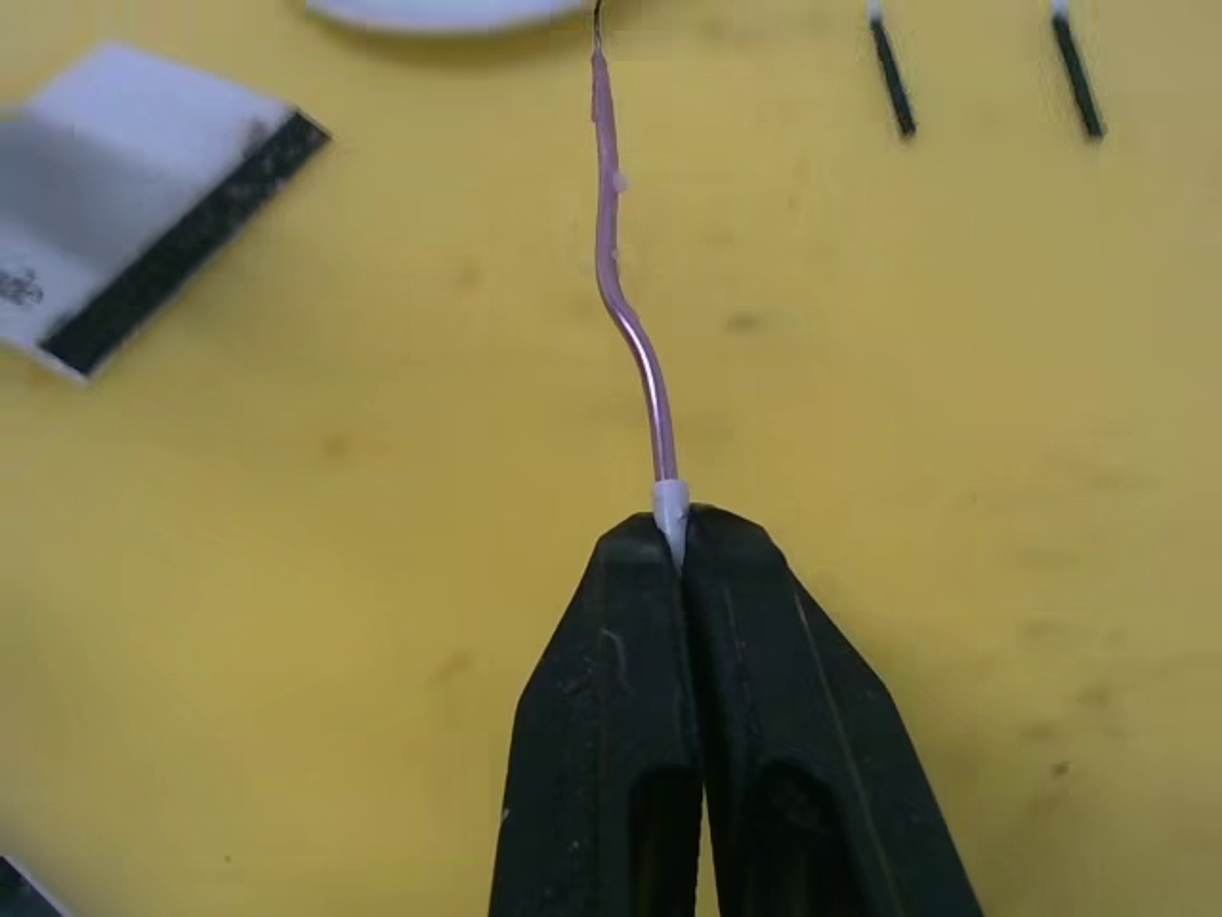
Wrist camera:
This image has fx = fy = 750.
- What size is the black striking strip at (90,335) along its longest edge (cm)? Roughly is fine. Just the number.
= 8
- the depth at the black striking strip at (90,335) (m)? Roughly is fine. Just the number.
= 0.16
